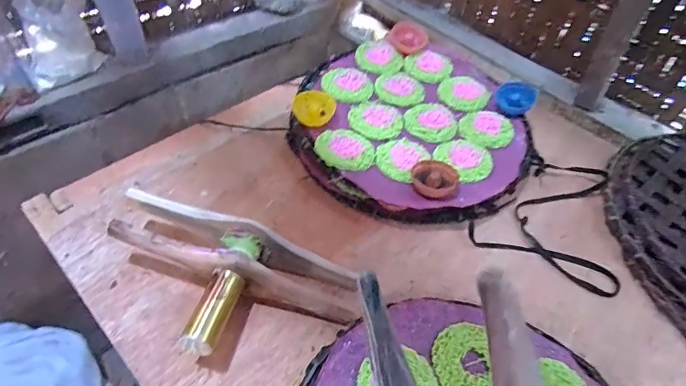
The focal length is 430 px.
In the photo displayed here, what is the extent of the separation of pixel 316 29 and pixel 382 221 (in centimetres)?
77.7

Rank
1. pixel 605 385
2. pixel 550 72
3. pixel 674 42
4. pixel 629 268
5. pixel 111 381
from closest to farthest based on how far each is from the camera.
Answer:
pixel 605 385
pixel 629 268
pixel 674 42
pixel 550 72
pixel 111 381

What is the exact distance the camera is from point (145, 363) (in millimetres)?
436

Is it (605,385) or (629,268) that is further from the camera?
(629,268)

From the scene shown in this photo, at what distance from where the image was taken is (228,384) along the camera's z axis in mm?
432

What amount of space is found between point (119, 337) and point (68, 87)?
623 millimetres

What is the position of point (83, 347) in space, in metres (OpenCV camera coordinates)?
(-0.641, 0.382, 1.069)

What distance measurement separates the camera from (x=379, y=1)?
1066 millimetres

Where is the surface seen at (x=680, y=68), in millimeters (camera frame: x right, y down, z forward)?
(593, -219, 761)

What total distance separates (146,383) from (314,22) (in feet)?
3.190

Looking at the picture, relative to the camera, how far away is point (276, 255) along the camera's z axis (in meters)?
0.507

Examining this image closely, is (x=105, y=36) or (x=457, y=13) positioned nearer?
(x=105, y=36)

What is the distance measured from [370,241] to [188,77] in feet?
2.132

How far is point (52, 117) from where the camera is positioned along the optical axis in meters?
0.819

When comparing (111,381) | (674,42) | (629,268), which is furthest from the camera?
(111,381)

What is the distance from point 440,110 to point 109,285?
51.2 centimetres

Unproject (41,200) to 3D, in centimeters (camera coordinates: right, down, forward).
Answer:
(-39.0, 0.9, 55.9)

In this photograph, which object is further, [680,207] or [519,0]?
[519,0]

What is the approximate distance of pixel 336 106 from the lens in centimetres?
64.7

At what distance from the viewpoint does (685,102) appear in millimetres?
774

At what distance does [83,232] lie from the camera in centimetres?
52.6

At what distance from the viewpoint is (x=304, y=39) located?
115.8cm

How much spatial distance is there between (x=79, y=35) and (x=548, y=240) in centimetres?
91.4
